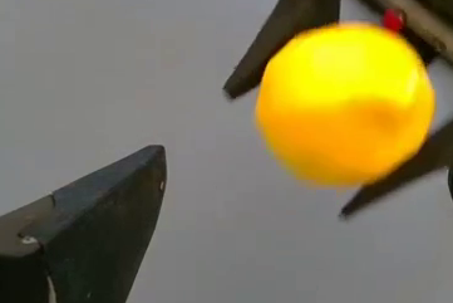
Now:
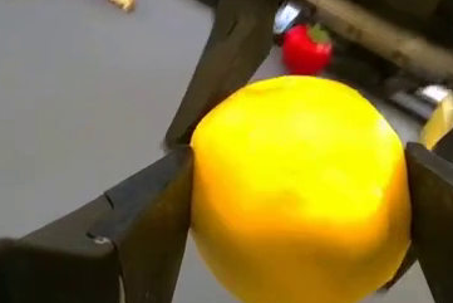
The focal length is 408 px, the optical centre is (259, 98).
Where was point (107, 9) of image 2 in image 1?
out of view
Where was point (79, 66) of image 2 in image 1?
[186, 5]
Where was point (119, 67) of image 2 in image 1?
[222, 11]
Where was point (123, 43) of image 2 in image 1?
out of view
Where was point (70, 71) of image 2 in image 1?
[178, 8]
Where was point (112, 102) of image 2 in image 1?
[212, 43]
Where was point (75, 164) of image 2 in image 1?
[175, 92]
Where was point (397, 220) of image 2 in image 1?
moved
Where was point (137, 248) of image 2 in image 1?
on the gripper
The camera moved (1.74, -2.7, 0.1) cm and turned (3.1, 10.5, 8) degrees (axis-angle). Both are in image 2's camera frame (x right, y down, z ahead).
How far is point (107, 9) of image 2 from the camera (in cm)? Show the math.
Match in image 1: out of view, so can't triangulate
Estimated depth ≈ 52.6 cm
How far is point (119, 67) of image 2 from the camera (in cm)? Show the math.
Match in image 1: (222, 11)
Lens distortion: small
Corrected for the turn = (222, 11) rotated by (-3.1, -10.5, -8) degrees = (135, 43)
Disparity in y = 43 − 67 = -24 px
Pixels from centre = 43 − 98 = -55 px
Depth = (focal length × move down − pixels from centre × move ahead) ÷ disparity = (408 × (-2.7) − (-55) × 0.1) ÷ (-24) = (-1101.6 − (-5.5)) ÷ (-24) = -1096.1 ÷ (-24) = 45.7 cm
